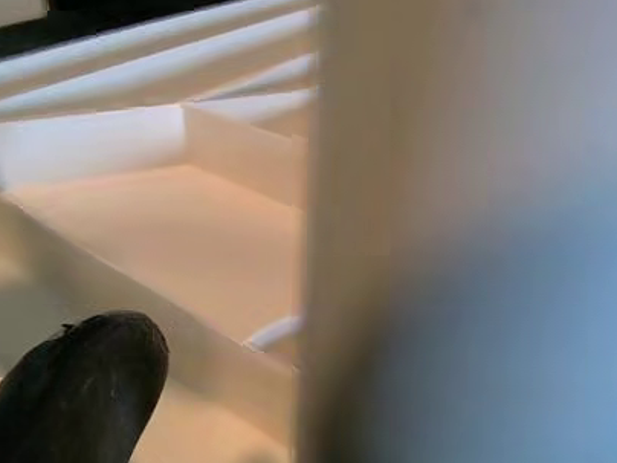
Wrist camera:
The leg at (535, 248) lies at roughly five centimetres from the camera.
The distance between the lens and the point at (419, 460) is six centimetres.
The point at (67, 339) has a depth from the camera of eight centimetres.
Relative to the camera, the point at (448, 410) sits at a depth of six centimetres.
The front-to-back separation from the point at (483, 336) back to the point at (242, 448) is nine centimetres.
